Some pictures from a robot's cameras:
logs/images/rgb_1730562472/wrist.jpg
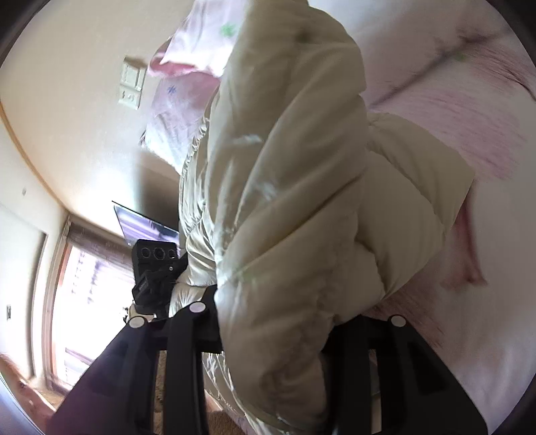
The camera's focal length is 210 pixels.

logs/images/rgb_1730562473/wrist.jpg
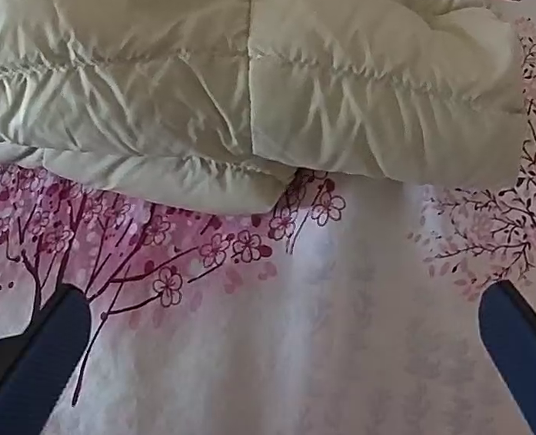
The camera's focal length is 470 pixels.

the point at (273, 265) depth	0.19 m
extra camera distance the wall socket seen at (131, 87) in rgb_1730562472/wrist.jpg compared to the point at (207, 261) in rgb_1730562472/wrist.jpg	0.28 m
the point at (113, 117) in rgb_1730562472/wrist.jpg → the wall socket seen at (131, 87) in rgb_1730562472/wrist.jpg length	0.21 m
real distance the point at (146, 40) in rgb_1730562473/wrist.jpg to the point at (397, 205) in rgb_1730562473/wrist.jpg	0.12 m
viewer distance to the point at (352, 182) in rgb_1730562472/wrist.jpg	0.06 m
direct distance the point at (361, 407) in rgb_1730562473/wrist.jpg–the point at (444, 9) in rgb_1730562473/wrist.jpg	0.15 m
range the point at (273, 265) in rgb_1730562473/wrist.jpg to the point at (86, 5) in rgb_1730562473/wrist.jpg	0.12 m
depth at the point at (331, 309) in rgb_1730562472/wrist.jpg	0.07 m
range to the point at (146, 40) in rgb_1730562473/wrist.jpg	0.14 m
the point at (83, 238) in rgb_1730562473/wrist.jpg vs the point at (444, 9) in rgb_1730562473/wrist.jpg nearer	the point at (444, 9) in rgb_1730562473/wrist.jpg
